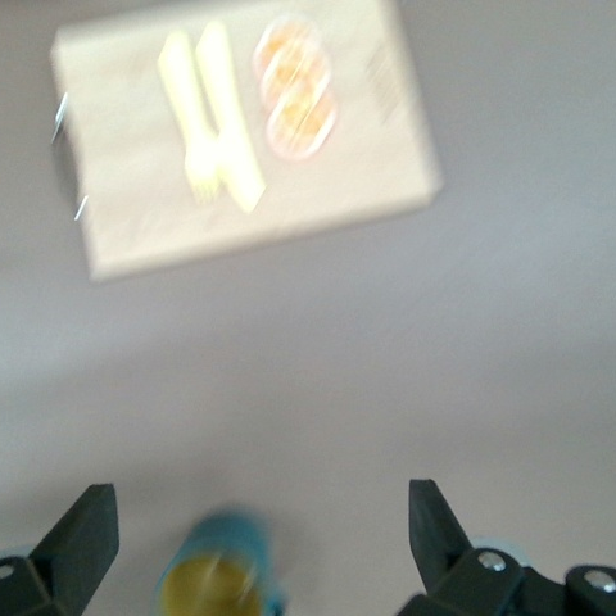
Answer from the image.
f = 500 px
Where along the depth axis is the bamboo cutting board at pixel (x=375, y=170), counting from the camera?
A: 1578 mm
B: 482 mm
C: 872 mm
D: 266 mm
Answer: B
side-to-side offset of the bamboo cutting board at pixel (x=375, y=170) from fingertips
A: left by 90 mm
B: right by 90 mm
Answer: B
What up/down adjustment of the end effector, in its own frame, centers it on the bamboo cutting board at pixel (x=375, y=170)?
A: up by 158 mm
B: down by 158 mm
Answer: A
